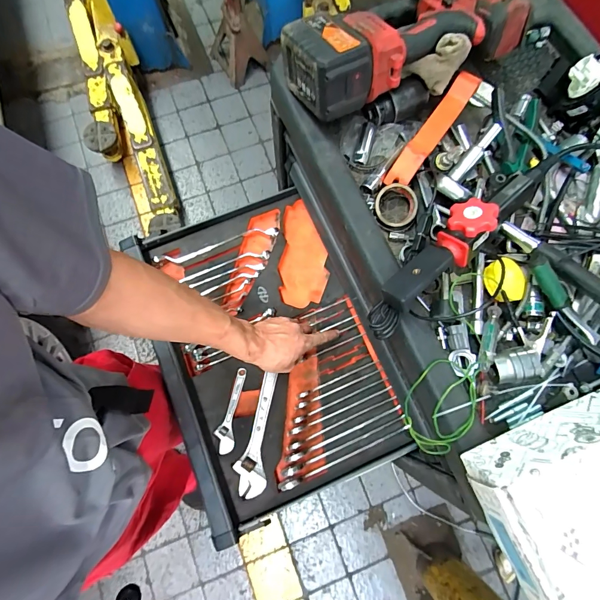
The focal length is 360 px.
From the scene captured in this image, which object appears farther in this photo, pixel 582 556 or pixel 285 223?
pixel 285 223

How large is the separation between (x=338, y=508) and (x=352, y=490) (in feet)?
0.255

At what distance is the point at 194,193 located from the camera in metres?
1.600

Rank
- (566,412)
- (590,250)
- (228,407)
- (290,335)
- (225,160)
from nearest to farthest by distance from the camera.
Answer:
(566,412)
(590,250)
(290,335)
(228,407)
(225,160)

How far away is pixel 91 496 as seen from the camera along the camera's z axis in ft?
1.130

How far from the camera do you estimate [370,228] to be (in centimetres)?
45.6

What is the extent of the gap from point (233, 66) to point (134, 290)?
1.889 meters

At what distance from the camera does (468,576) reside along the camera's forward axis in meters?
1.005

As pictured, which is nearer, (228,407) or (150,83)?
(228,407)

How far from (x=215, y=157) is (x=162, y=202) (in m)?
0.373

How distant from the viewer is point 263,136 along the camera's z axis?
171.8cm

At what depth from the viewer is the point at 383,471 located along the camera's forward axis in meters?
1.286

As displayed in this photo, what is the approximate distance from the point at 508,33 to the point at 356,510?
135.1 centimetres

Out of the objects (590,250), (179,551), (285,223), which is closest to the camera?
(590,250)

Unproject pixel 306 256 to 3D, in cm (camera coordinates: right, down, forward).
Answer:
(1.4, -9.1, 74.8)

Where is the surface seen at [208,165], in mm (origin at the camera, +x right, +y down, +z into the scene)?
(-424, -623, 1651)

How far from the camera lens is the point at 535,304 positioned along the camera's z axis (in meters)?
0.432

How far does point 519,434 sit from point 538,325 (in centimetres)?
14.0

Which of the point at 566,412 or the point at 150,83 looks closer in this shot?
the point at 566,412

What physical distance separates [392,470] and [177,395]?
3.177 ft

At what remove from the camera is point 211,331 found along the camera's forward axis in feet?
1.572

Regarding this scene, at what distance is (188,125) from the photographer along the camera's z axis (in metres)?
1.726

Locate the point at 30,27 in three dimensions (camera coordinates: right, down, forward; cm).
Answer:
(-140.3, -141.8, 185.7)
